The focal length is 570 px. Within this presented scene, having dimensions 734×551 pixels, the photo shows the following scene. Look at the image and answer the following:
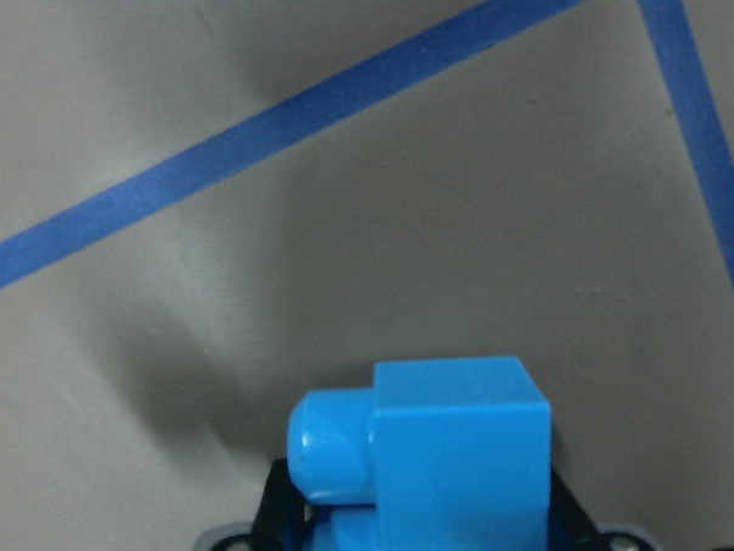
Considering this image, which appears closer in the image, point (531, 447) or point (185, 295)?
point (531, 447)

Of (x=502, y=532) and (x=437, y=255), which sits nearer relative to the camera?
(x=502, y=532)

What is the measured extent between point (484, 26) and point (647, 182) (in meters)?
0.06

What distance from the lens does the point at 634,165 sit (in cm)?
14.2

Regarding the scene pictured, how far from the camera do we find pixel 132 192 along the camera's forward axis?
0.14m

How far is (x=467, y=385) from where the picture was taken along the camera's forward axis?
0.428 ft

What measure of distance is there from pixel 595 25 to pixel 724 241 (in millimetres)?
65

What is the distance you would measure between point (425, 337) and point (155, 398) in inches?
2.87

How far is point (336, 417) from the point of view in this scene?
132mm

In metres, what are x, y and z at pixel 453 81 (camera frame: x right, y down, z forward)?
(0.021, -0.047, 0.136)

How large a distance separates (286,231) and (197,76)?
0.04 metres

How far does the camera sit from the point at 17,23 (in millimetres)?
130

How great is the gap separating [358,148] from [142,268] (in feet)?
0.20

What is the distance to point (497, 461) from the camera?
122 mm

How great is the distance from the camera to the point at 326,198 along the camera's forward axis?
14.1 cm

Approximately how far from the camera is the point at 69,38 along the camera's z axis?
0.13 m

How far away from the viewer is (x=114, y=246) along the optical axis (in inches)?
5.56

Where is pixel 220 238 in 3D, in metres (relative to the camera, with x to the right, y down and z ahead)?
(-0.037, -0.009, 0.142)

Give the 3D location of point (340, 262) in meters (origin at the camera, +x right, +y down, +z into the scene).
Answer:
(-0.007, -0.003, 0.144)

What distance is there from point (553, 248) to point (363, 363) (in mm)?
58
